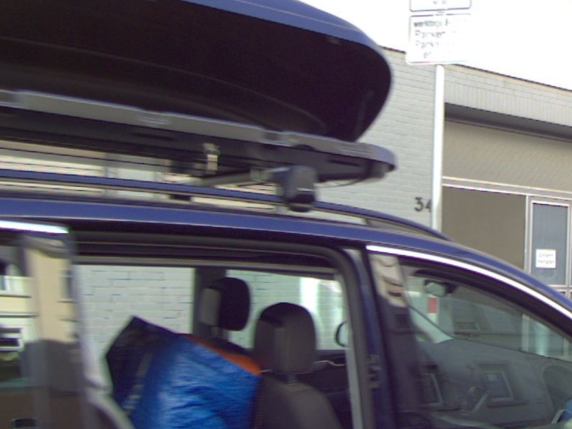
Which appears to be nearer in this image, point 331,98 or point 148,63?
point 148,63

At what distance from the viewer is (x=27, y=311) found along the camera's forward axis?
1.38 m

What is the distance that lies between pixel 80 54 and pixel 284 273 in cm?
107

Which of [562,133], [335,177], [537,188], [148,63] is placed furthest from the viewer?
[537,188]

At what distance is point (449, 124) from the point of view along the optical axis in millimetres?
7156

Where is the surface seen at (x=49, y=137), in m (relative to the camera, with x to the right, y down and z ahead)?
(-0.58, -0.18, 1.90)

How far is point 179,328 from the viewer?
309 centimetres

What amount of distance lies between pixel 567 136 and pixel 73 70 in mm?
6507

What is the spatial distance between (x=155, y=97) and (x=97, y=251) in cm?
116

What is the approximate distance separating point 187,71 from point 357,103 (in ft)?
2.01

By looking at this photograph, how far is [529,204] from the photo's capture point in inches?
293

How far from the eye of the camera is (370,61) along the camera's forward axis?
7.86 feet

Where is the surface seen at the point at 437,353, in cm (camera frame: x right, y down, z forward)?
(83, 74, 373)

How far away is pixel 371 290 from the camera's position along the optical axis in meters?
1.83

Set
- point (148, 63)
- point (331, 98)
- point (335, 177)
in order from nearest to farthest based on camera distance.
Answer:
point (335, 177), point (148, 63), point (331, 98)

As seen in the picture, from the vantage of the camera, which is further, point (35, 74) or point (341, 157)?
point (35, 74)

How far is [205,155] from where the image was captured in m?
1.99

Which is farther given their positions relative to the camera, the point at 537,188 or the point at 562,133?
the point at 537,188

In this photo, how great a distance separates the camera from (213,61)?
8.81 ft

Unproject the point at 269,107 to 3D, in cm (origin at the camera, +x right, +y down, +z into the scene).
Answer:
(-5, -39, 279)

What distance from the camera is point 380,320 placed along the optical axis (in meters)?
1.80

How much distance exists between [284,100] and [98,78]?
2.25ft

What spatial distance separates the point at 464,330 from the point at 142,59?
6.98 feet
